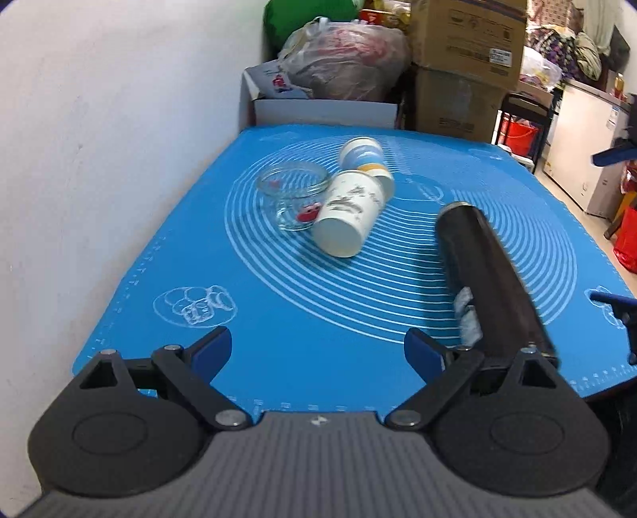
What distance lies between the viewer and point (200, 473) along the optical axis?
4.1 cm

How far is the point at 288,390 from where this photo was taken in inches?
7.89

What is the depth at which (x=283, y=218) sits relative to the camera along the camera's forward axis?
0.360 m

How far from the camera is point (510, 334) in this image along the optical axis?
0.537 ft

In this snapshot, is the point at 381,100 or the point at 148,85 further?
the point at 381,100

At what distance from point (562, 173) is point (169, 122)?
7.931 feet

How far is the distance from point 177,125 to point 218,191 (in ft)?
0.433

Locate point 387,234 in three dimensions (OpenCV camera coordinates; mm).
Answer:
(81, -31, 347)

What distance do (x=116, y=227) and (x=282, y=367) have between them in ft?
0.834

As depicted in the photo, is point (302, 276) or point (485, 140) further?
point (485, 140)

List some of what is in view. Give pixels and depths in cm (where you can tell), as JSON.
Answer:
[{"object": "tall dark brown flask cup", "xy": [488, 275], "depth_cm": 20.8}, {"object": "white chest freezer", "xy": [585, 132]}, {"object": "blue mat", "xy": [279, 351], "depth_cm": 22.6}, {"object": "white box", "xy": [325, 112], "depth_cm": 68.1}, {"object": "plastic bag", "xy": [346, 68], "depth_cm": 65.7}, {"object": "clear glass cup", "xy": [293, 197]}]

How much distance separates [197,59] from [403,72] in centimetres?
60.2

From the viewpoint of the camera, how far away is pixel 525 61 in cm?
62.6

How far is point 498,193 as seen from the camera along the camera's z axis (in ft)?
1.465

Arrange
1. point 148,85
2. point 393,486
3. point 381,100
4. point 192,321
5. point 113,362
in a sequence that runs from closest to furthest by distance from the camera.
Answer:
1. point 393,486
2. point 113,362
3. point 192,321
4. point 148,85
5. point 381,100

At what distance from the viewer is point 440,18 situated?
1.540 feet

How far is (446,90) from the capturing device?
655 mm

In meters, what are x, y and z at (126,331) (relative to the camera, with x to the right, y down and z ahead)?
(-0.180, 0.066, 0.230)
